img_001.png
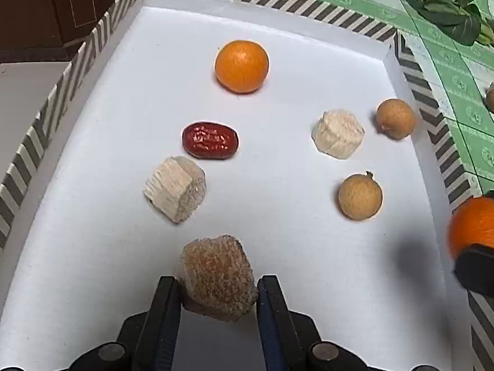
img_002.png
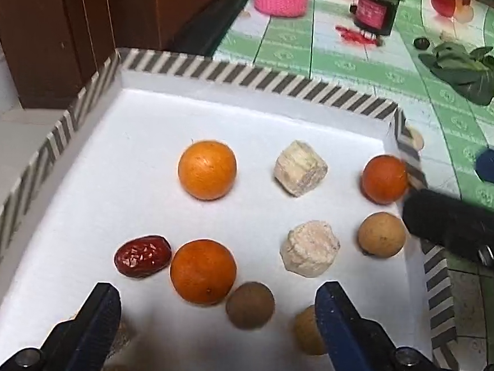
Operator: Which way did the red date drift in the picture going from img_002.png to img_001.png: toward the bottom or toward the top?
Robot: toward the top
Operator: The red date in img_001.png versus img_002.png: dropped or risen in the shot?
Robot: risen
